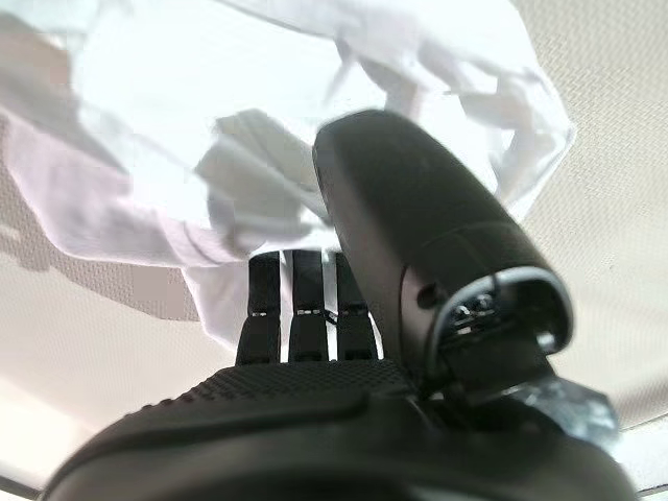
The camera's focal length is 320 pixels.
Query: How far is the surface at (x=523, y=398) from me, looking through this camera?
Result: 4.7 cm
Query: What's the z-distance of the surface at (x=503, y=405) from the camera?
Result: 4.7 cm
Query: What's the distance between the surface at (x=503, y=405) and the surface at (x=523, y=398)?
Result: 0.3 cm
